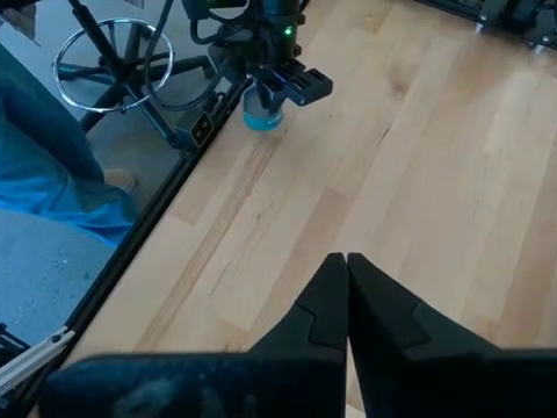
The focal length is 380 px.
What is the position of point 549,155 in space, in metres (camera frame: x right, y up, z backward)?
(0.413, 0.082, -0.538)

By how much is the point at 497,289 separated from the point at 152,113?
55.06 inches

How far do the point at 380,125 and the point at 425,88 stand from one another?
4.22 inches

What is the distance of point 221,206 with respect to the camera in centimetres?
55.1

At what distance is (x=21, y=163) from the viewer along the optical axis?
0.851m

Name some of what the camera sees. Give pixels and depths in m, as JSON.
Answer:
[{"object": "teal can", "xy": [262, 114], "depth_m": 0.568}]

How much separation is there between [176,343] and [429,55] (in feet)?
1.961

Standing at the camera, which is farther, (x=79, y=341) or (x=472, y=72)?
(x=472, y=72)

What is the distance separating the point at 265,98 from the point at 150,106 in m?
1.139

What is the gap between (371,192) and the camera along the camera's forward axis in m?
0.540

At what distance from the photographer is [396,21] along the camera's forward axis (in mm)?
654

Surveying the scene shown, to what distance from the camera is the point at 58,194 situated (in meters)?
0.979

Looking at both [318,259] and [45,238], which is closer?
[318,259]

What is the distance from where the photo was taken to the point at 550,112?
565 millimetres

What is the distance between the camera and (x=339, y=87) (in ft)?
2.006

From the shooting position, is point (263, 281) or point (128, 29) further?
point (128, 29)

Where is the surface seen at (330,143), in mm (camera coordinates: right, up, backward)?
(80, 101, -575)

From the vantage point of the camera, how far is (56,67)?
1.526 m
